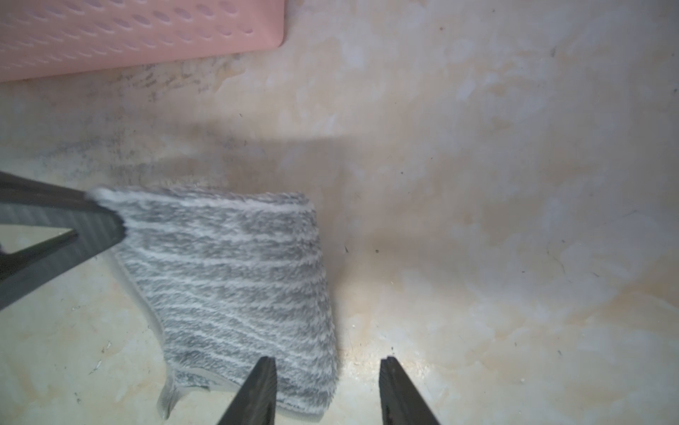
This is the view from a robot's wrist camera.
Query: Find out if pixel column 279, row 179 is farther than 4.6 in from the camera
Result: yes
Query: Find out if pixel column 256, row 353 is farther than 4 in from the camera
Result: yes
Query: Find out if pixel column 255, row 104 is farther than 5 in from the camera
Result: yes
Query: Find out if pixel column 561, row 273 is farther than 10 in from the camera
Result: no
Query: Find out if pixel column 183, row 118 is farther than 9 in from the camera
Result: no
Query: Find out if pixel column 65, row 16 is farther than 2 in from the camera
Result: yes
